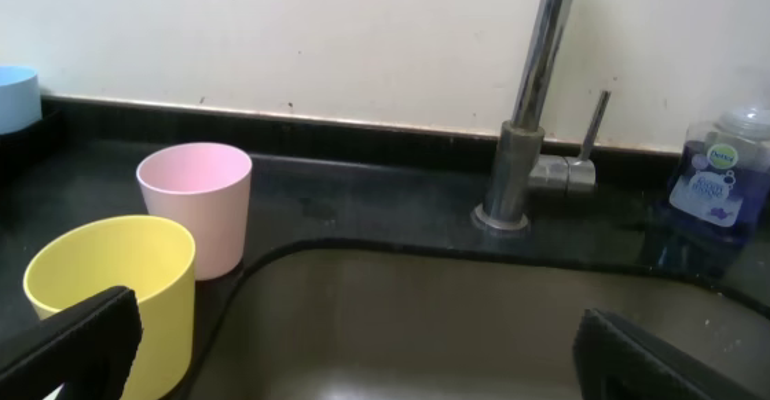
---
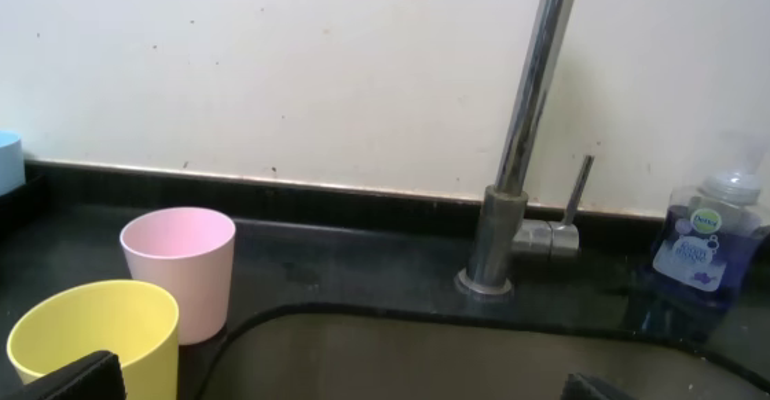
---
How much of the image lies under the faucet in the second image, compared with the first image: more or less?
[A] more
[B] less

[B]

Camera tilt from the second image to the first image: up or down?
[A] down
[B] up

[A]

